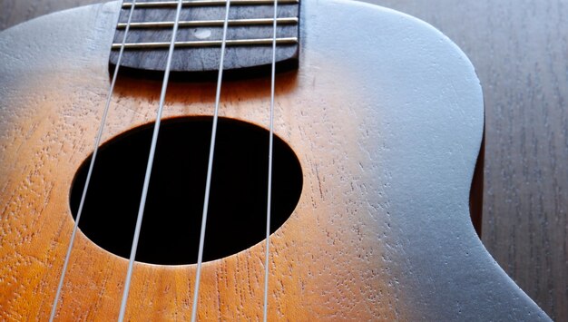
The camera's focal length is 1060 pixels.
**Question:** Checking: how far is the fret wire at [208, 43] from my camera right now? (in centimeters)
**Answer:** Maybe 24.6 cm.

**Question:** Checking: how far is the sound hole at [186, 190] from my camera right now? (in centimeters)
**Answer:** Maybe 25.5 cm.

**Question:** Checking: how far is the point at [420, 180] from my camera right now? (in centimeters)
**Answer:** Maybe 21.6 cm.

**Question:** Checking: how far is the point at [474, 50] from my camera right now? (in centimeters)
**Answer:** Maybe 32.6 cm.

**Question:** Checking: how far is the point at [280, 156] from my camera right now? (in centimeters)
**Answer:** Maybe 23.0 cm.

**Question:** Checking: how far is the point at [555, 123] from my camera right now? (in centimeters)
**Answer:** Maybe 31.0 cm.

